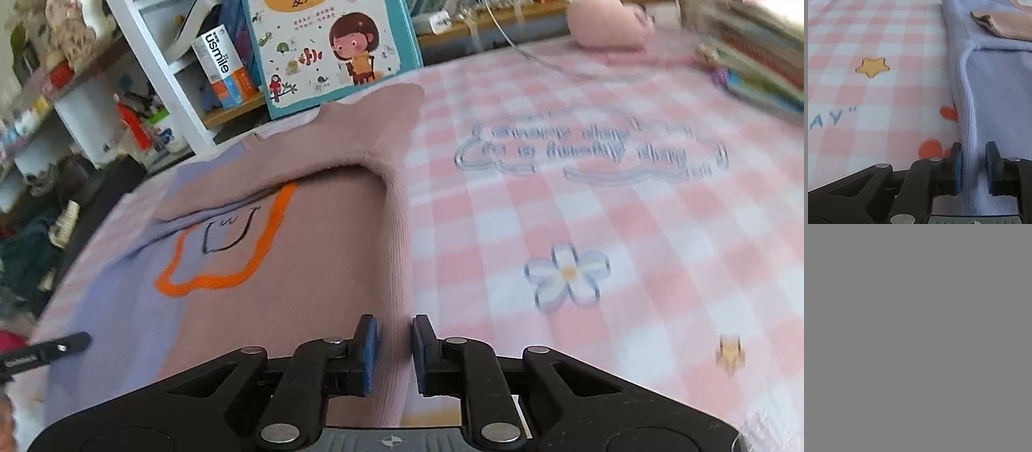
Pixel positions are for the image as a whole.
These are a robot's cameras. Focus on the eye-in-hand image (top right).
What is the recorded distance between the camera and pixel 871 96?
216 millimetres

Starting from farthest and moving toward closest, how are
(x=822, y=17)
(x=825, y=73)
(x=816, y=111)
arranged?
1. (x=822, y=17)
2. (x=825, y=73)
3. (x=816, y=111)

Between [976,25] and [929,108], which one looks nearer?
[929,108]

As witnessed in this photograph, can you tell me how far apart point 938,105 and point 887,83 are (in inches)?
2.15

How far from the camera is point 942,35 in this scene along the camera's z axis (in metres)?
0.298

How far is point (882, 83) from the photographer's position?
0.229m

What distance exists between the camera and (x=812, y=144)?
177 mm

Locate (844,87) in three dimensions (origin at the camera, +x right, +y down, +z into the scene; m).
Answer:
(-0.072, -0.022, 0.224)

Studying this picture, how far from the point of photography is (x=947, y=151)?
0.175m

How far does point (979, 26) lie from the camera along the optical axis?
0.290m

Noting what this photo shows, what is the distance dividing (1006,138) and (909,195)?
0.114 meters

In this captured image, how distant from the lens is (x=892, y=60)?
25.7 cm

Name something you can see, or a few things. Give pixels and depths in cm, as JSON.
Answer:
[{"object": "pink-and-white checked cloth", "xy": [826, 59], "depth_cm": 25.7}]

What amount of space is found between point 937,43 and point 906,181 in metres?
0.226

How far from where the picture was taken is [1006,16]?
0.303 metres

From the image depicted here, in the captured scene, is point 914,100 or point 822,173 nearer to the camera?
point 822,173

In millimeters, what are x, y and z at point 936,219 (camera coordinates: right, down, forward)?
(3, 30, 64)

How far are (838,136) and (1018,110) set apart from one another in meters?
0.146
